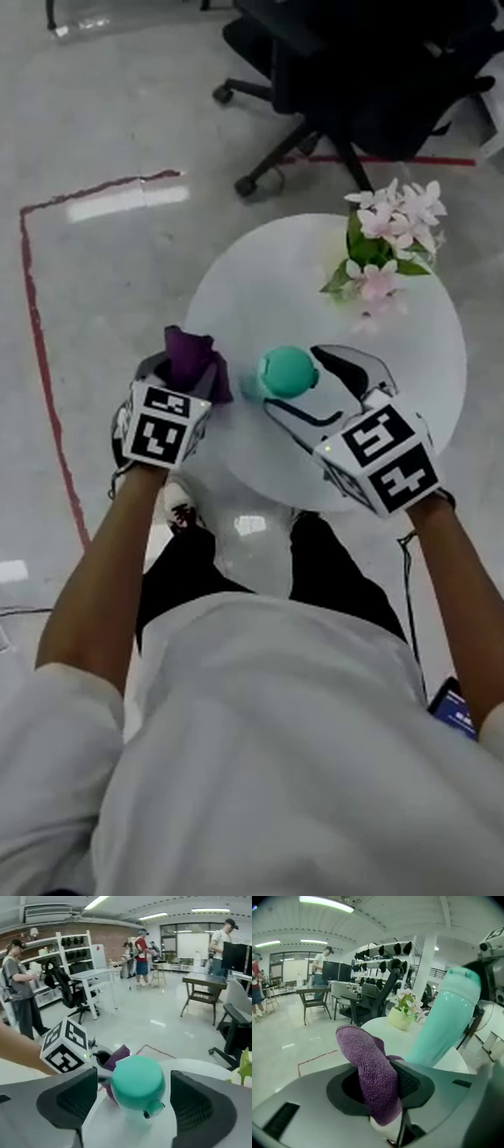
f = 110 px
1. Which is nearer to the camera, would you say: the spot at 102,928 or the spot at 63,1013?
spot at 63,1013
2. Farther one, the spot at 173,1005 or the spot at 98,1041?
spot at 173,1005
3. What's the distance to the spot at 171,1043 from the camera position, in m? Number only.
1.29
